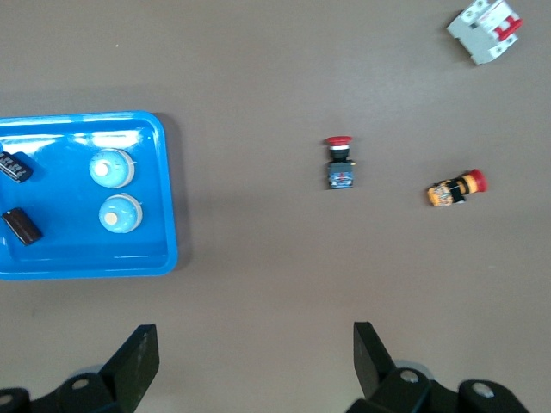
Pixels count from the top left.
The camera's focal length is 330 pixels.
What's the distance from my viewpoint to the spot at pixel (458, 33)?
472 millimetres
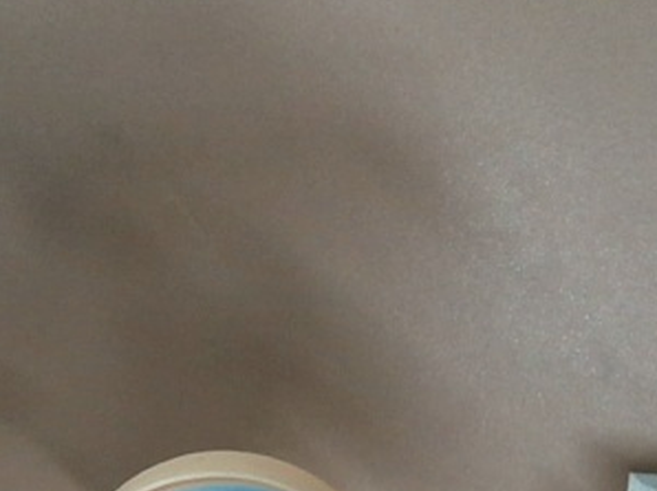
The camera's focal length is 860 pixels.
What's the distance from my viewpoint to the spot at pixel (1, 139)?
226 millimetres
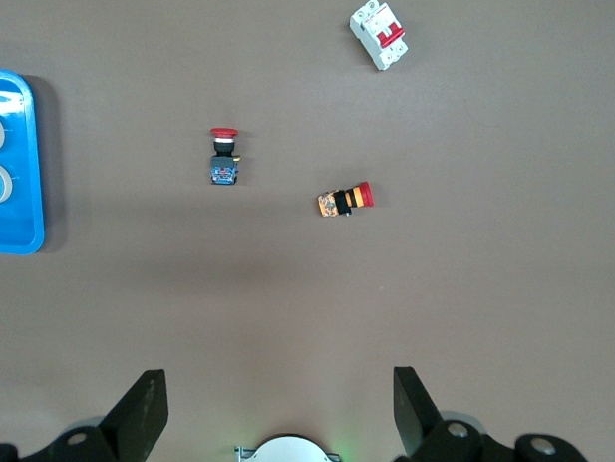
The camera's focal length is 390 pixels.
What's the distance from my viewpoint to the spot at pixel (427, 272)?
607 millimetres
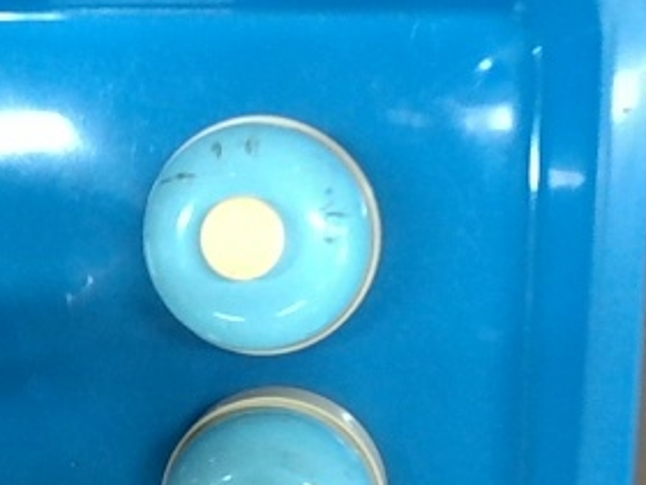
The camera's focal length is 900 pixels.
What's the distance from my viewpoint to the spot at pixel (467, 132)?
248 millimetres
